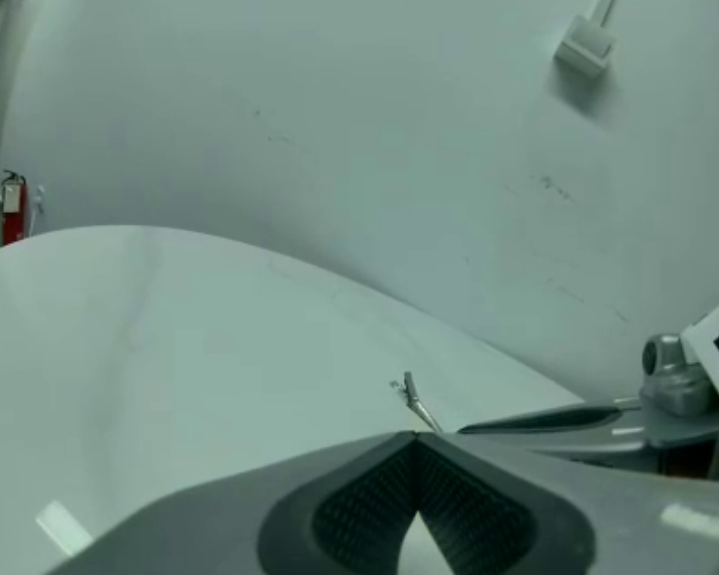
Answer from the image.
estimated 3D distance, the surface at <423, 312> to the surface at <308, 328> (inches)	10
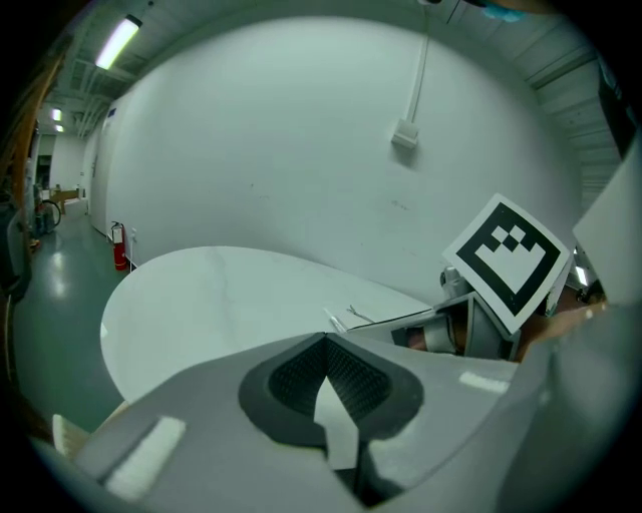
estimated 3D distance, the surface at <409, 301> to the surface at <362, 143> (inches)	24
